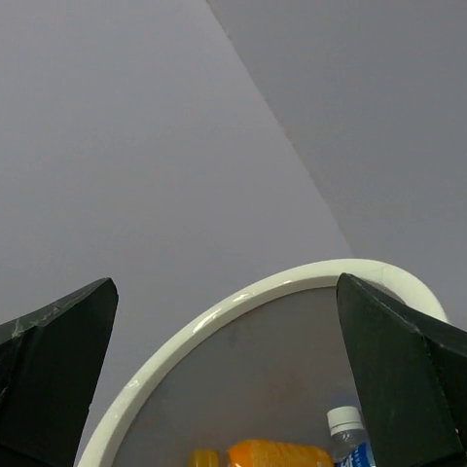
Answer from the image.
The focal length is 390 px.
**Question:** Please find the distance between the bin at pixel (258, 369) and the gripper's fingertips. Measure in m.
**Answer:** Right now, the bin is 0.234 meters from the gripper tips.

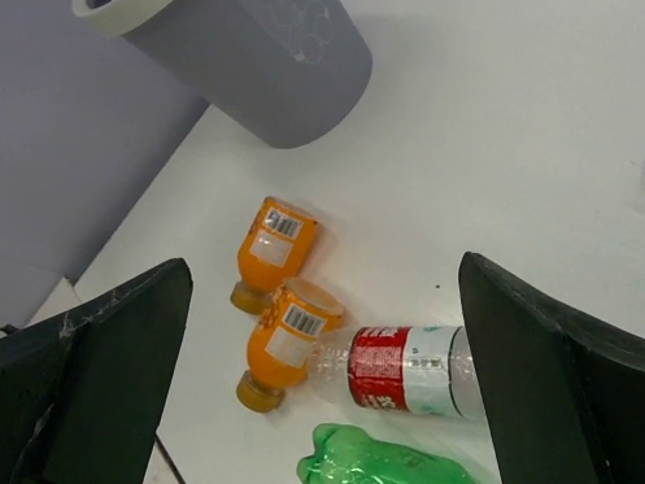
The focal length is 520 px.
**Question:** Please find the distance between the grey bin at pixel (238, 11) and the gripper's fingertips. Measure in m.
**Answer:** Right now, the grey bin is 0.407 meters from the gripper tips.

